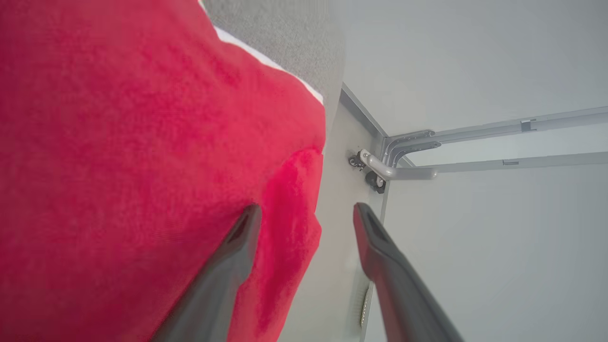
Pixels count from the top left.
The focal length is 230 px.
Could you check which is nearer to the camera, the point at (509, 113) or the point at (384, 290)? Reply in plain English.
It's the point at (384, 290).
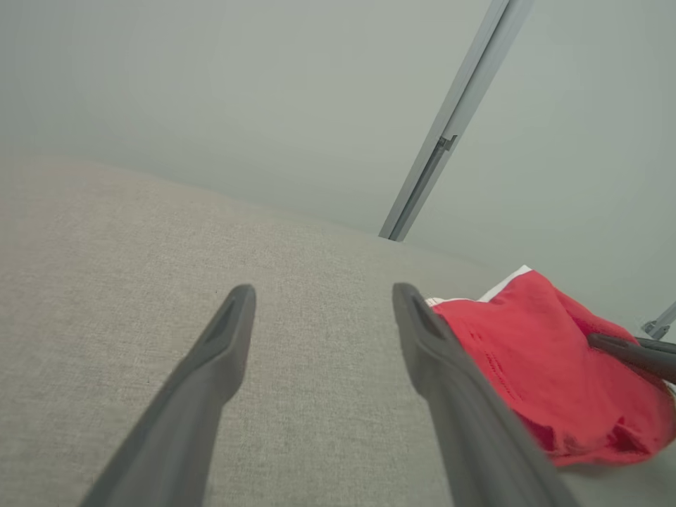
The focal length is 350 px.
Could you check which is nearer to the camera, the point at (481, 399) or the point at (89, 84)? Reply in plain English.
It's the point at (481, 399).
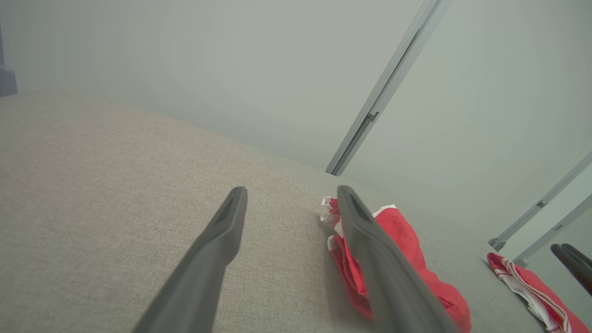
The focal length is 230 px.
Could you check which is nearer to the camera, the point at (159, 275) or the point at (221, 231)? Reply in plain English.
It's the point at (221, 231).
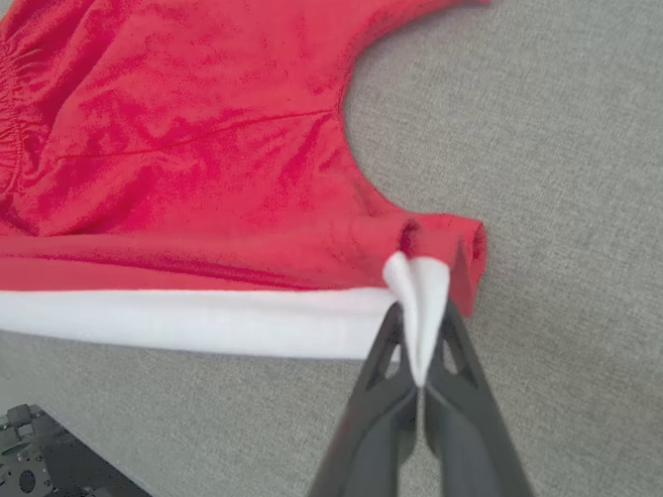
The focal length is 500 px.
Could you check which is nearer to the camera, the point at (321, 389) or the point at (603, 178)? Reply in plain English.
It's the point at (603, 178).
